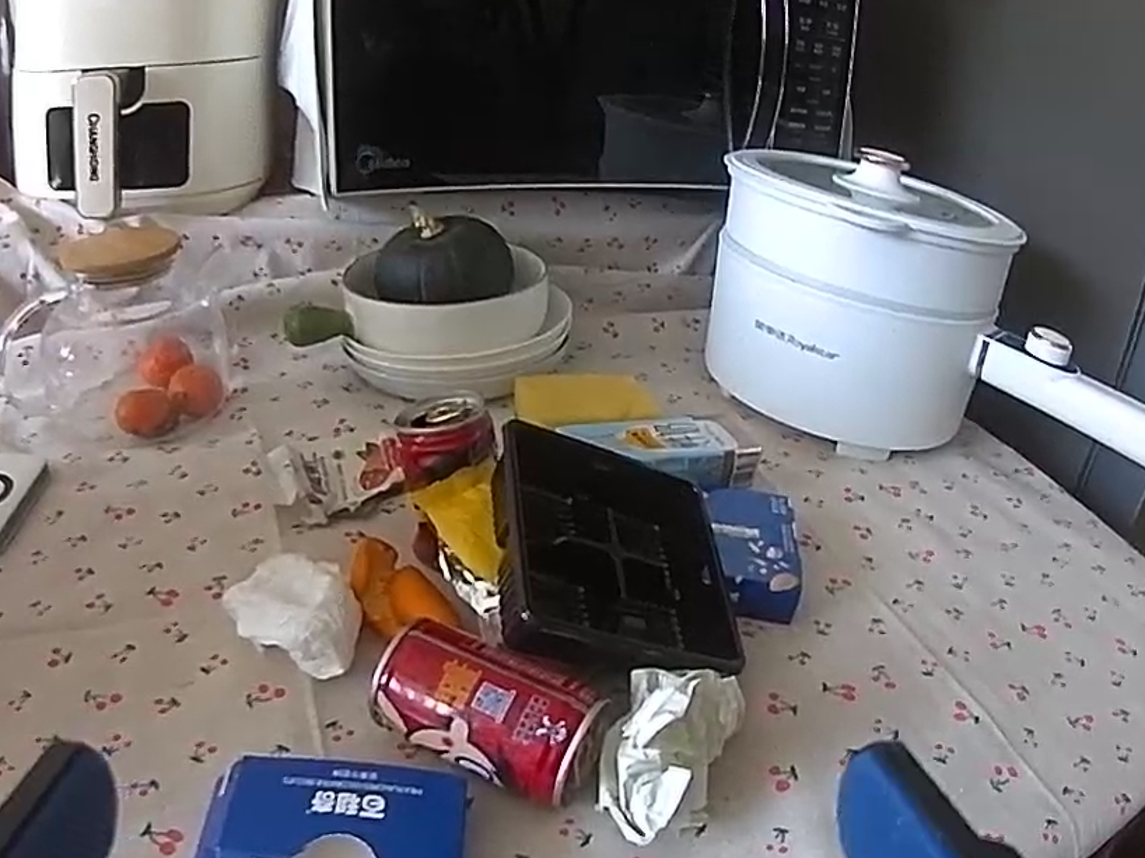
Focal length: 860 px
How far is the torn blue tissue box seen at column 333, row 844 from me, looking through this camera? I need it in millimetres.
292 mm.
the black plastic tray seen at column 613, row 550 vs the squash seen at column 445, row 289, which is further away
The squash.
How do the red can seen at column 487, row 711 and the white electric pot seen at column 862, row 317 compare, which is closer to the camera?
The red can.
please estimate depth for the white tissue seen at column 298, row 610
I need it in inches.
14.7 in.
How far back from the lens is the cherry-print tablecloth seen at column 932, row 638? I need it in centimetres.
40.7 cm.
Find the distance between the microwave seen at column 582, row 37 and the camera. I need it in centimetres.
58.8 cm.
